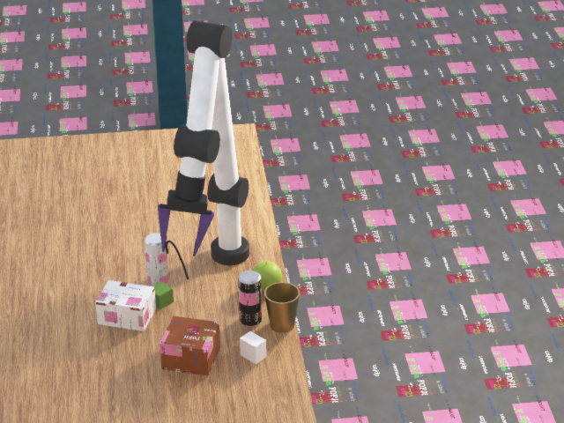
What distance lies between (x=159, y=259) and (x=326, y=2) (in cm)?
368.4

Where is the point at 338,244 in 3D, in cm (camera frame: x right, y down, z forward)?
(20.7, 12.0, 519.8)

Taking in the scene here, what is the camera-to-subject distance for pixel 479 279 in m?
5.011

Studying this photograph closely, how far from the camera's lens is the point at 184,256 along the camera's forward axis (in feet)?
11.869

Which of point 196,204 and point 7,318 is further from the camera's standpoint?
point 7,318

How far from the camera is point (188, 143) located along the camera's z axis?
3.146m

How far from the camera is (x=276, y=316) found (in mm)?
3325

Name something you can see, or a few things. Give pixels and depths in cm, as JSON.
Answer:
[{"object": "can", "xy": [155, 260], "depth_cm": 345.5}]

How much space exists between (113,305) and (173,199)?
0.325 metres

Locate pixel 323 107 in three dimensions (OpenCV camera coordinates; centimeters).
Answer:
(17.8, -44.3, 605.5)

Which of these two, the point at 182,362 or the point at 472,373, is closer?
the point at 182,362

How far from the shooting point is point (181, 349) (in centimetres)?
320.0

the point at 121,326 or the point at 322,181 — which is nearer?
the point at 121,326

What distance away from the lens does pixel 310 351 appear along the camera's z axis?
184.48 inches

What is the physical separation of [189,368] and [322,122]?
283.7 centimetres

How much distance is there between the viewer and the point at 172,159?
4018 mm

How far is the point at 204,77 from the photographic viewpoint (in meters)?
3.167

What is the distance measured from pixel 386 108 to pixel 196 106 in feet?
9.688
